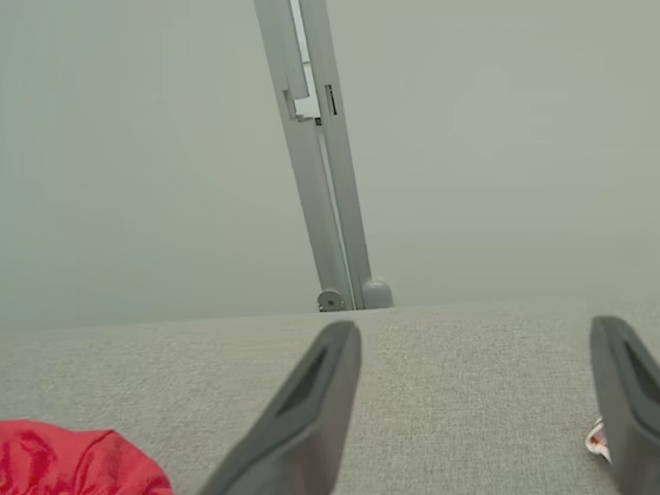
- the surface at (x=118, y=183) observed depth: 0.818 metres.
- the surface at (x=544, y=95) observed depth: 0.658 metres.
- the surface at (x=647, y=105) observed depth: 0.631 metres.
